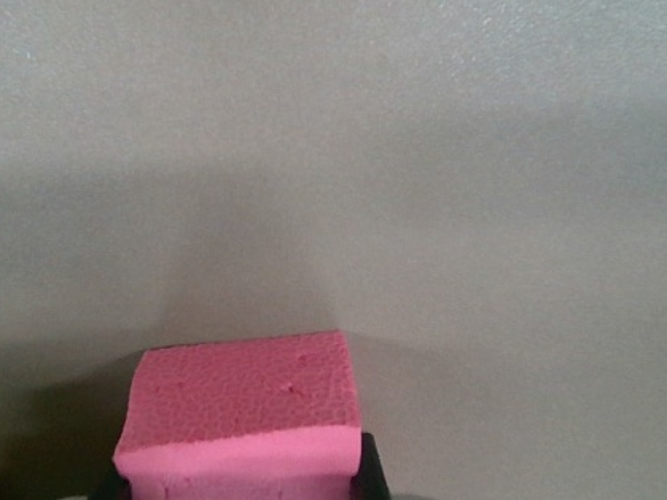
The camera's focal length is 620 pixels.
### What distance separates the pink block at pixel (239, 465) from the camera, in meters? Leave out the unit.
0.133

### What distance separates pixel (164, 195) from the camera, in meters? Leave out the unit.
0.172

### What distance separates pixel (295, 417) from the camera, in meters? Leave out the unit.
0.137

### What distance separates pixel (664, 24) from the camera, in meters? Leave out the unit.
0.171

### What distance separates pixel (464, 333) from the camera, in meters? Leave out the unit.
0.188

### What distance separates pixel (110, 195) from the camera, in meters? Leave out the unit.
0.172

